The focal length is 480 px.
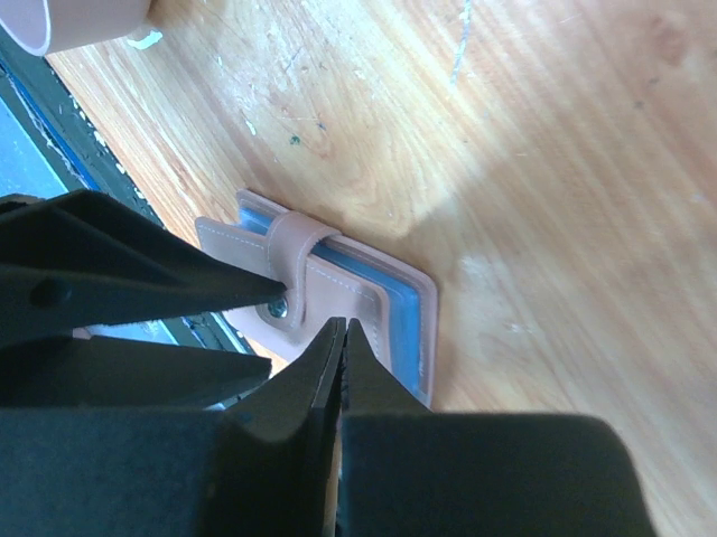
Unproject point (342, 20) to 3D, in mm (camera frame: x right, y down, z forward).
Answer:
(-4, -69, 133)

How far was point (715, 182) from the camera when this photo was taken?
92 mm

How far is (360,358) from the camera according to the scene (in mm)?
106

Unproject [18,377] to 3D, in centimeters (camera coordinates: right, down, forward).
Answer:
(-11.1, 3.6, 15.7)

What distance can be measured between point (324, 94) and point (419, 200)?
0.045 m

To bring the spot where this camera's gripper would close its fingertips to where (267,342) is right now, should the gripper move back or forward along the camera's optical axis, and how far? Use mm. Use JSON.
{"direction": "forward", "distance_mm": 61}

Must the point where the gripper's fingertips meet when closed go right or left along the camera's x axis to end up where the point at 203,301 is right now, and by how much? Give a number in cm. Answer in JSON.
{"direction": "left", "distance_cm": 4.5}

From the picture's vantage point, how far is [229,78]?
181mm

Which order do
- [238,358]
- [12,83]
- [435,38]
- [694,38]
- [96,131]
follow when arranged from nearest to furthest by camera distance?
[694,38] < [435,38] < [238,358] < [96,131] < [12,83]

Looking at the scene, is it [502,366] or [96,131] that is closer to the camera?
[502,366]

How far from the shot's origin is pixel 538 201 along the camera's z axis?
120mm

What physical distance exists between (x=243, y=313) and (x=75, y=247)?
0.076m

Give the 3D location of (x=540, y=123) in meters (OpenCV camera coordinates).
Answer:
(0.042, -0.033, 0.110)

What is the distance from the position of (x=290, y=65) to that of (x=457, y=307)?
0.313 ft

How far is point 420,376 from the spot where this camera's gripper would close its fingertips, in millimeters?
47

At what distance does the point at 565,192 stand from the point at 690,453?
0.078 m

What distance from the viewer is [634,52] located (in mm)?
91

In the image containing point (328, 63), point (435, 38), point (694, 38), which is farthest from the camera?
point (328, 63)

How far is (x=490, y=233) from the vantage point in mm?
135

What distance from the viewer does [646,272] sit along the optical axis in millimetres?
110

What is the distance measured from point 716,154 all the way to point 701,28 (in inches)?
0.91

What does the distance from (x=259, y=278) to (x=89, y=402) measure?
0.221ft

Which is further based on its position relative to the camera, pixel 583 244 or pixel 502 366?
pixel 502 366

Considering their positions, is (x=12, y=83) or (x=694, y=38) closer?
(x=694, y=38)

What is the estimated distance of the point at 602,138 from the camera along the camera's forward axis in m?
0.102

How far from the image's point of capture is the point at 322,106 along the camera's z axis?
15.5 centimetres

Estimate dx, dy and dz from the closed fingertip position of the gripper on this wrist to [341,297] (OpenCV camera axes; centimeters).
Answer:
(-0.1, -0.9, 1.4)
